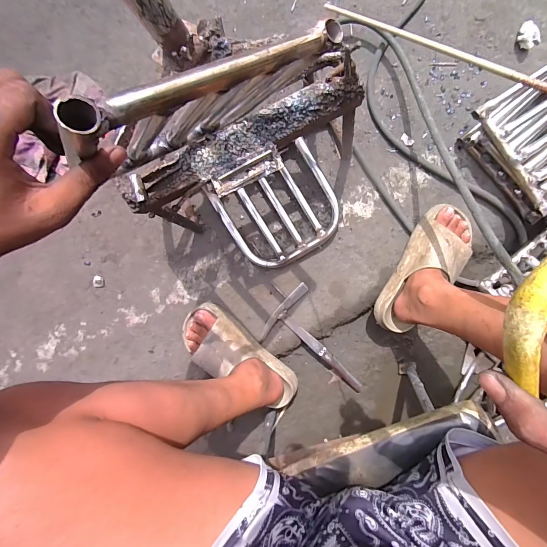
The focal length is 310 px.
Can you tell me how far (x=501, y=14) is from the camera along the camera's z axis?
1.922ft

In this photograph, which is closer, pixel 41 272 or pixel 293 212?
pixel 293 212

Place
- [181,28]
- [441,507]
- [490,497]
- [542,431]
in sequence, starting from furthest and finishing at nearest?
[181,28], [441,507], [490,497], [542,431]

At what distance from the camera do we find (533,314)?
0.434 feet

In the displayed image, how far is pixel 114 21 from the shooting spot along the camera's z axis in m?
0.69

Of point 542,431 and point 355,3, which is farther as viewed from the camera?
point 355,3

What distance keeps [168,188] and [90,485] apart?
354mm

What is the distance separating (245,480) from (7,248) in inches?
14.18

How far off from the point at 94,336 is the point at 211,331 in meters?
0.30

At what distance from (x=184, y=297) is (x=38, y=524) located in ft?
1.59

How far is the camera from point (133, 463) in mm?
344

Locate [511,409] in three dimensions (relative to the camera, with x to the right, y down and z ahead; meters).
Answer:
(0.127, 0.071, 0.162)

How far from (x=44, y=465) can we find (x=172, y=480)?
11.9 cm

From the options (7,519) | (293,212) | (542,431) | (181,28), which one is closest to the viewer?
(542,431)

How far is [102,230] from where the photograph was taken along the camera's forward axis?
76.0cm

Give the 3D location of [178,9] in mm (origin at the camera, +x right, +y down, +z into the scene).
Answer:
(-215, -608, 679)

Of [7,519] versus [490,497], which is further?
[490,497]

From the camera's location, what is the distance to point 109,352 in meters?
0.79

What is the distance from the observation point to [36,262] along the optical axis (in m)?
0.80

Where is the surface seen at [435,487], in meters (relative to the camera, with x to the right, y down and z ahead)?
(0.197, 0.253, 0.382)

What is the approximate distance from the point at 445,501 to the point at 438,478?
1.23 inches

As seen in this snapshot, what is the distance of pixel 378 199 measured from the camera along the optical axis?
66.5 cm

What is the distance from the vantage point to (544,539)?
10.91 inches
